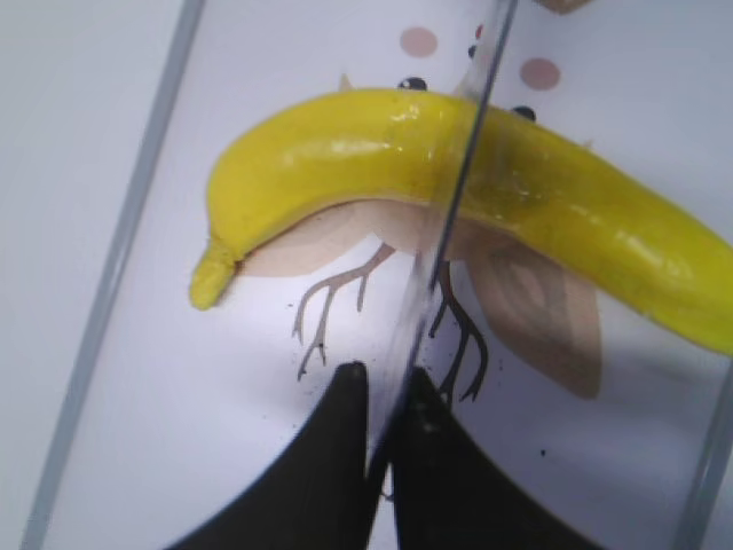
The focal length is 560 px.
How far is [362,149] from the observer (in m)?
0.150

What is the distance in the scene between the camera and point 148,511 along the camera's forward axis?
0.642 feet

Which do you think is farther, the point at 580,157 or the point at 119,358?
the point at 119,358

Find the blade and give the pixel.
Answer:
[452, 195]

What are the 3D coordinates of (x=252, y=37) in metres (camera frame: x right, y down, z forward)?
(-0.039, -0.073, 0.186)

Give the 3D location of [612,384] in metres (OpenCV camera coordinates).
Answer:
(0.076, 0.040, 0.178)

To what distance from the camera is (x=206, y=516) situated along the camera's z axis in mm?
193

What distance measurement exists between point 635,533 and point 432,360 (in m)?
0.083

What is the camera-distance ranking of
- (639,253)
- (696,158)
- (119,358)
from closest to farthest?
(639,253)
(696,158)
(119,358)

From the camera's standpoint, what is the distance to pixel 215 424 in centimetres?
19.2

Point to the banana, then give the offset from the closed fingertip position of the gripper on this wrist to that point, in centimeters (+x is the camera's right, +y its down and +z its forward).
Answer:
(344, 149), offset (-0.9, -6.1, 3.0)

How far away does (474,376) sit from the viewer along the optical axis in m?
0.181

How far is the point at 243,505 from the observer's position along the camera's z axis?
6.9 cm

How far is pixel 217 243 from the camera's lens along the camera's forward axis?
6.50 inches

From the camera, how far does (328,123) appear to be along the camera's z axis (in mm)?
153

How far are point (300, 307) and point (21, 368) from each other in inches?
4.12

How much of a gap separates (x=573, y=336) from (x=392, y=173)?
0.080m

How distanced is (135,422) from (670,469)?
17.6 centimetres

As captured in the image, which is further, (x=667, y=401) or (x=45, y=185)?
(x=45, y=185)
